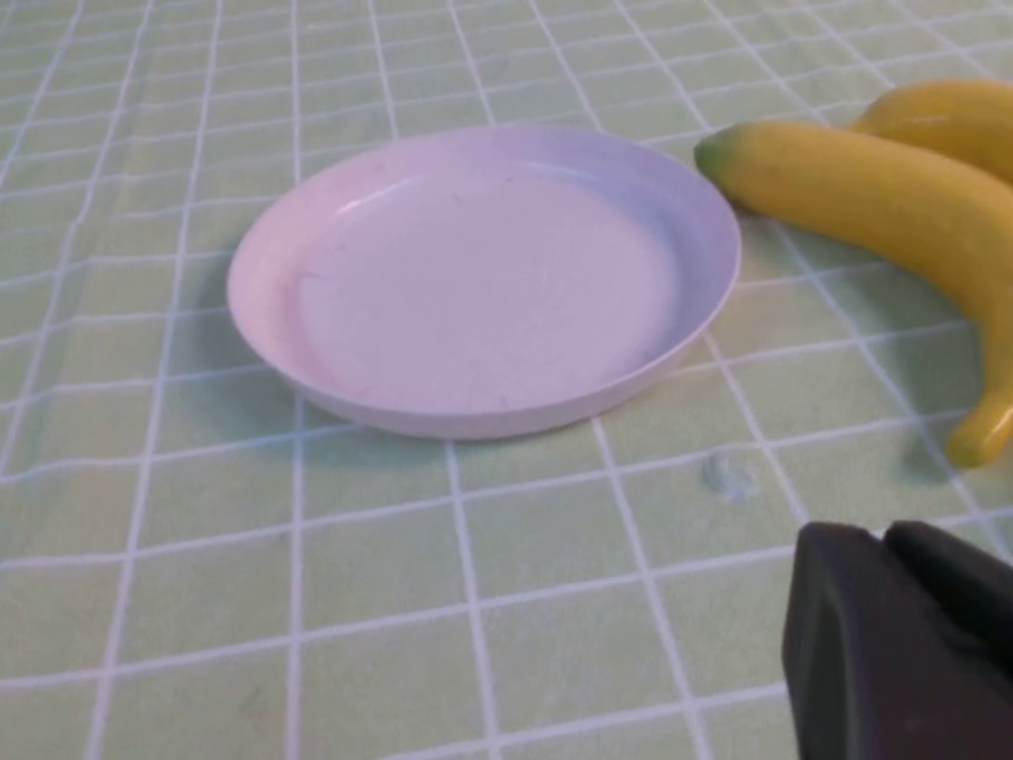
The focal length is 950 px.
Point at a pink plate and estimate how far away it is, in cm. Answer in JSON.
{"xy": [475, 285], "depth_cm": 37.3}
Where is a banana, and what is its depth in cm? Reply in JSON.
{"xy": [887, 198], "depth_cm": 34.5}
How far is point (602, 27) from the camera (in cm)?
55.8
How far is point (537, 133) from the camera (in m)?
0.432
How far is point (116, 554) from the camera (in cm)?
28.6
